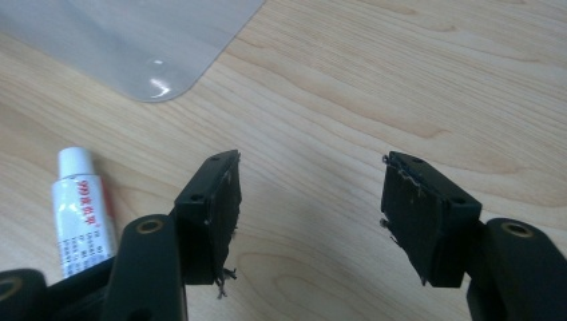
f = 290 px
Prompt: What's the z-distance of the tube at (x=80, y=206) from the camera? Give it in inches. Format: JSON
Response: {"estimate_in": 5.3}

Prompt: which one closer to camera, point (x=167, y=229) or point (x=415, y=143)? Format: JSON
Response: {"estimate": "point (x=167, y=229)"}

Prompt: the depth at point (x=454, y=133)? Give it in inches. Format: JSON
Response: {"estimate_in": 7.4}

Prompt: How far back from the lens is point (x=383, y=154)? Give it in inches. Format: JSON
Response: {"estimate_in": 7.0}

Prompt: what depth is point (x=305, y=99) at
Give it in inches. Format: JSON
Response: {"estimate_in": 7.5}

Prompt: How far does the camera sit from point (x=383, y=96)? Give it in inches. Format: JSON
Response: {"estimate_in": 7.7}

